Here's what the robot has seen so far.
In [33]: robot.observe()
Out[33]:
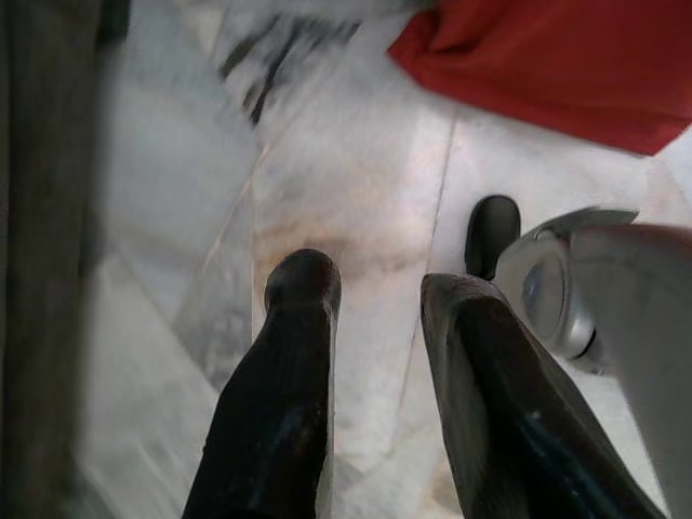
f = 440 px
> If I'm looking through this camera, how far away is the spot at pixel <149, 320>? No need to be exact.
69 cm
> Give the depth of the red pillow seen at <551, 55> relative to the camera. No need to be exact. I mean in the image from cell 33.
42 cm
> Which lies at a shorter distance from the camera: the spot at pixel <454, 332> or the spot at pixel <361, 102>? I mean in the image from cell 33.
The spot at pixel <454, 332>
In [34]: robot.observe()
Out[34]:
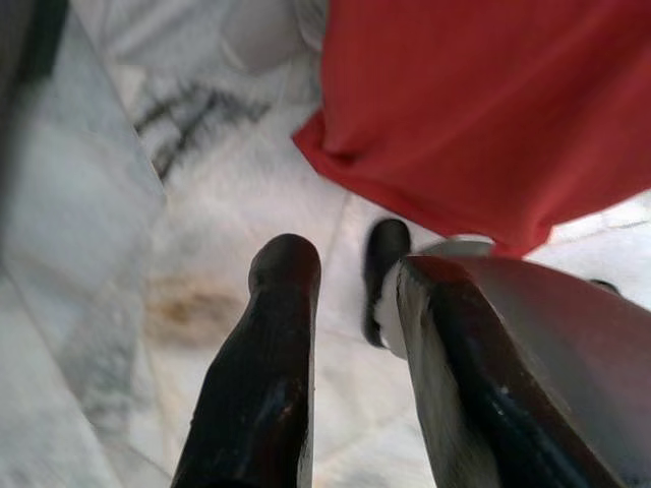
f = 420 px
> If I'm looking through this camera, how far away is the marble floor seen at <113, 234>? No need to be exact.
62 cm
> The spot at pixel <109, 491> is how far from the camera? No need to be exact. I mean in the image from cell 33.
78 cm
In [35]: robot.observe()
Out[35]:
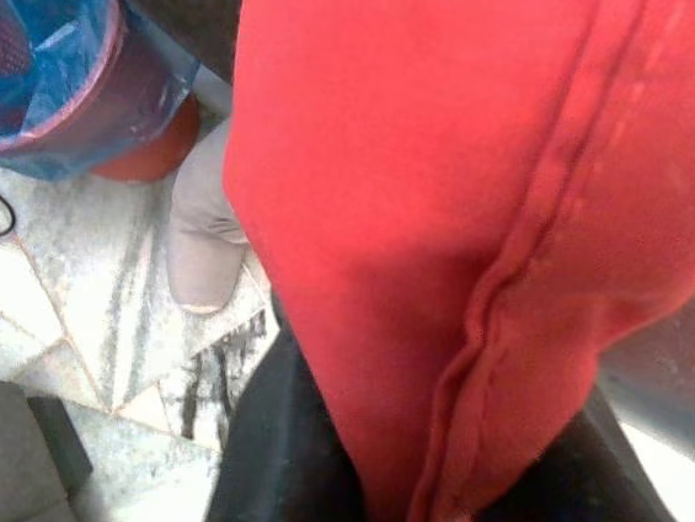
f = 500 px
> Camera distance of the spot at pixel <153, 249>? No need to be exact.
72 cm
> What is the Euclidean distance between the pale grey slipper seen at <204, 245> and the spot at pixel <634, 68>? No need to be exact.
61 cm
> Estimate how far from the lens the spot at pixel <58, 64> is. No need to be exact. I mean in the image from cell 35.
53 cm
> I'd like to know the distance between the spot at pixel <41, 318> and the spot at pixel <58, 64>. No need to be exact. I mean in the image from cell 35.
39 cm
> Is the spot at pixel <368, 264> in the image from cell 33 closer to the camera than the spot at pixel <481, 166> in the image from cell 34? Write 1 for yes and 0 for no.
0
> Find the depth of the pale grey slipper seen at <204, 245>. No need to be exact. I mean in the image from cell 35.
63 cm
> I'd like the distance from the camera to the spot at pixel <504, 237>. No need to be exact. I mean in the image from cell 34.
48 cm
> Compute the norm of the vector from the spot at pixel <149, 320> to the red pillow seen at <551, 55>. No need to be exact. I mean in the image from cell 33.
64 cm
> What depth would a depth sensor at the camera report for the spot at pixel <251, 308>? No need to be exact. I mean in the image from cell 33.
66 cm
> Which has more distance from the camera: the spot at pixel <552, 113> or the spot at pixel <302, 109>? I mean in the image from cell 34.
The spot at pixel <302, 109>
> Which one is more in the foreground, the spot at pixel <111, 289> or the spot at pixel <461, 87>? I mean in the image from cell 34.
The spot at pixel <461, 87>
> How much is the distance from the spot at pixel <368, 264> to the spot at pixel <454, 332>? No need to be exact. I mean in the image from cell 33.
56 cm
